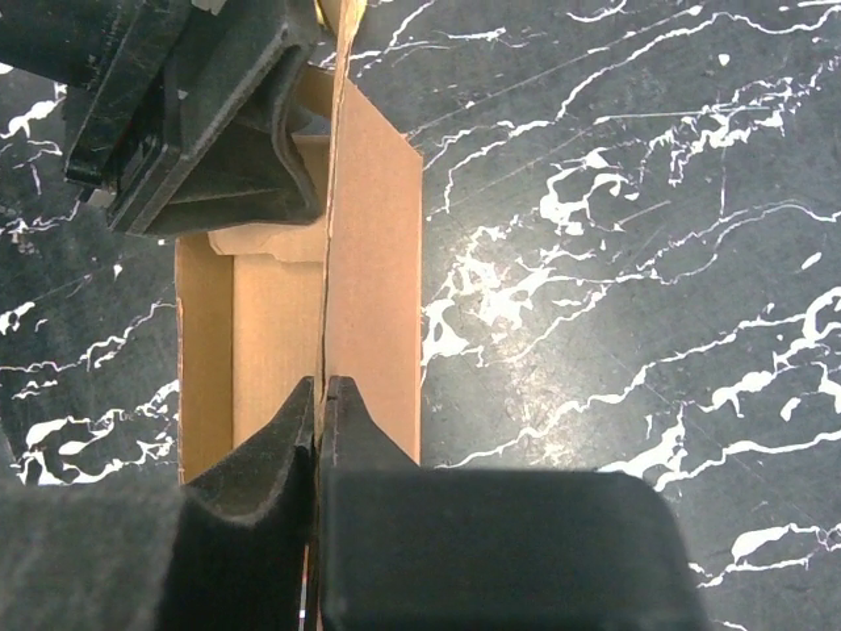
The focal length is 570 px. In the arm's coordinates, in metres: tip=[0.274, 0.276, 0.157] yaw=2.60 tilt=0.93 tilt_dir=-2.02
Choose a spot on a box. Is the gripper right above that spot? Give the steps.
Box: at (297, 295)
Spot straight below the gripper: (369, 369)
Offset right in the image ≈ -0.031 m
Offset up in the image ≈ 0.035 m
Image right, in the arm's axes = (cos(yaw), sin(yaw)) = (cos(2.60), sin(2.60)) = (-0.857, 0.516)
Image up, in the arm's axes = (-sin(yaw), cos(yaw)) = (-0.516, -0.857)
Move = offset right × image right + offset up × image up = -0.031 × (-0.857, 0.516) + 0.035 × (-0.516, -0.857) = (0.009, -0.046) m
Target = tip + move = (0.274, 0.276) + (0.009, -0.046) = (0.283, 0.230) m
Distance to move = √(0.009² + (-0.046)²) = 0.047 m
Lined up (within 0.02 m)? 0.047 ≥ 0.02, so no
